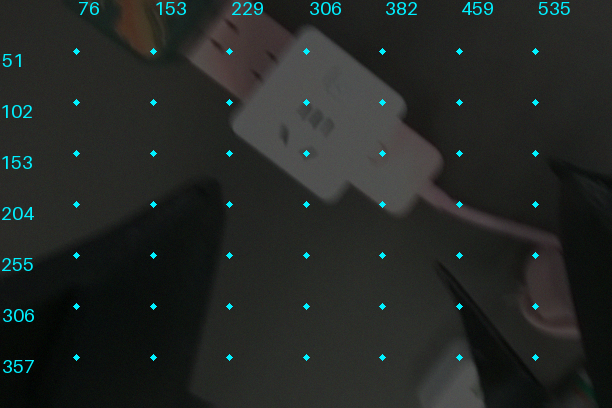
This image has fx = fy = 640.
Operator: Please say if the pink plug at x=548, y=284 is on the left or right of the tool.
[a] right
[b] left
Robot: a
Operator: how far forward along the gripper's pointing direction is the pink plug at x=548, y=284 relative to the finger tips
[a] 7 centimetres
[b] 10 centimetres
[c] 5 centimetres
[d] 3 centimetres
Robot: a
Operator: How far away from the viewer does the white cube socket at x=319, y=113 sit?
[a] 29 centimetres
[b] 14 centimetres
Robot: a
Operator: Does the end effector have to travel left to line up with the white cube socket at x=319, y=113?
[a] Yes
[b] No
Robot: a
